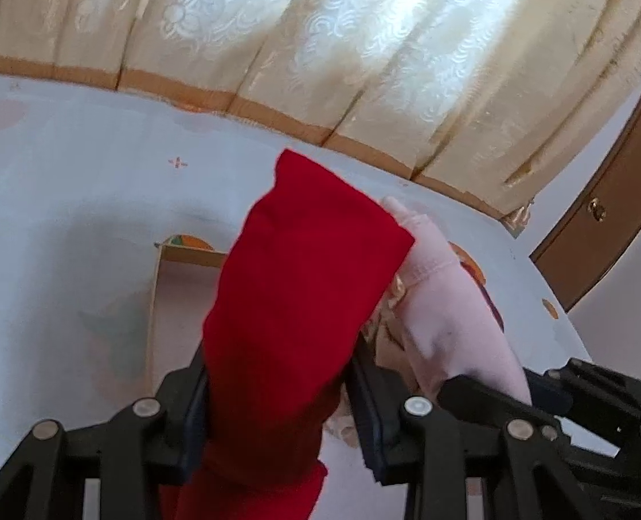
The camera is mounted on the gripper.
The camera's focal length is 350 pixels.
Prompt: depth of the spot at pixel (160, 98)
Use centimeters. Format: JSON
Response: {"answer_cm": 38.9}

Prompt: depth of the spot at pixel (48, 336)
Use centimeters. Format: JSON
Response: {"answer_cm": 14.4}

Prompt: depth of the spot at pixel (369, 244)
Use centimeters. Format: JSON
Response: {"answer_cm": 9.6}

